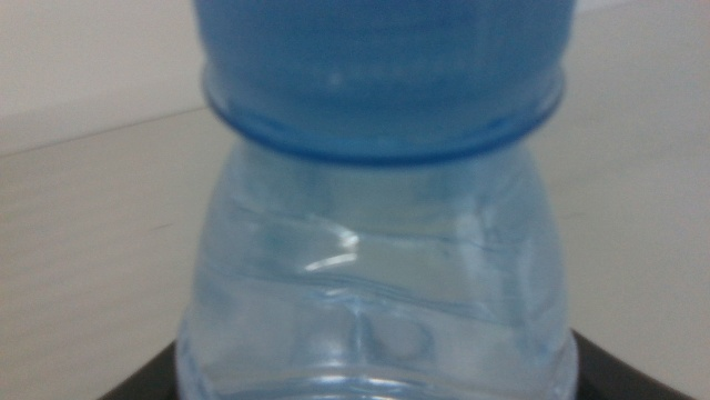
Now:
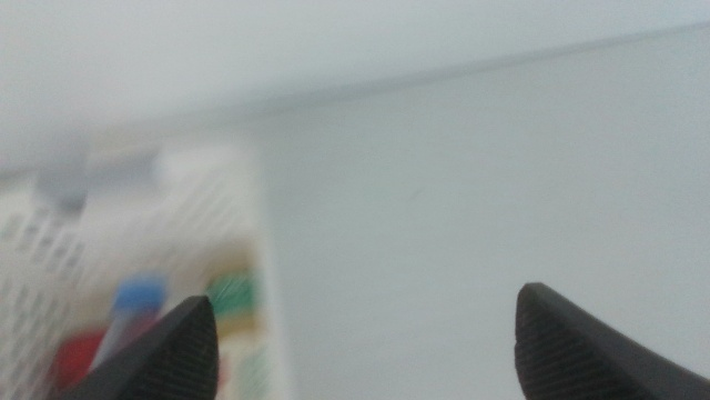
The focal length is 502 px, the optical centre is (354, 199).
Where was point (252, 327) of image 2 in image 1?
out of view
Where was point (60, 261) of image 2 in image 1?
out of view
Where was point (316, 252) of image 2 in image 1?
out of view
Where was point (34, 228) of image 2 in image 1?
out of view
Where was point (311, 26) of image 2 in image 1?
out of view
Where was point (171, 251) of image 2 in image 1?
out of view
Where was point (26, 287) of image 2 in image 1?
out of view
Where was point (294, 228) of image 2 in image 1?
out of view
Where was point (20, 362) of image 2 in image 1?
out of view
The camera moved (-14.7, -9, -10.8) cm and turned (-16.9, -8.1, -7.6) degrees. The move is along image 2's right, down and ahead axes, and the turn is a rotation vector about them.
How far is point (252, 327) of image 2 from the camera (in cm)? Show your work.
Same point in image 1: out of view, so can't triangulate
Estimated depth: about 33.8 cm
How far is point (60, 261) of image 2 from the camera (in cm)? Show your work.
Same point in image 1: out of view, so can't triangulate
Estimated depth: about 35.9 cm
